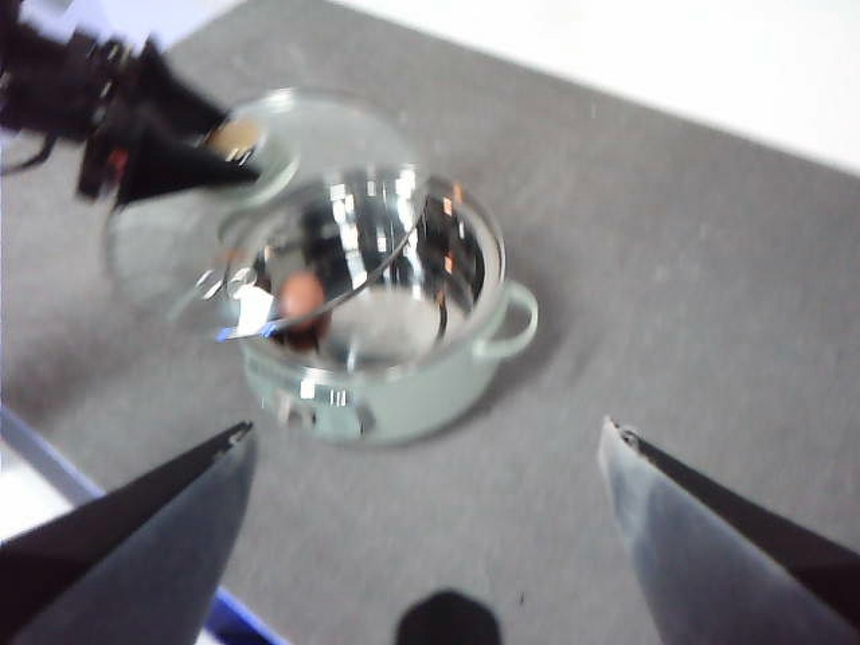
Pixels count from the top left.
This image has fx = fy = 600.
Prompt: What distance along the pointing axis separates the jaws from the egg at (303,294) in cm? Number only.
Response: 40.6

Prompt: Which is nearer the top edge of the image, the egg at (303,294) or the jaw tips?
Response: the egg at (303,294)

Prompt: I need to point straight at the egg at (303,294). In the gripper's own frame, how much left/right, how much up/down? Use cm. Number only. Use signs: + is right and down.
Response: -12.2, 10.1

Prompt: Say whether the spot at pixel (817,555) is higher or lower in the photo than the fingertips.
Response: lower

